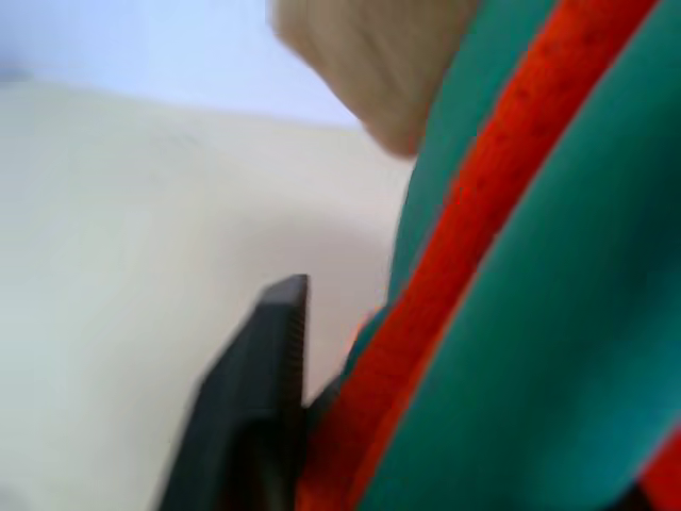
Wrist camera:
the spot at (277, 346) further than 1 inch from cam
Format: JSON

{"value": true}

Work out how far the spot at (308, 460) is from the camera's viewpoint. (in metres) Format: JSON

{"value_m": 0.07}

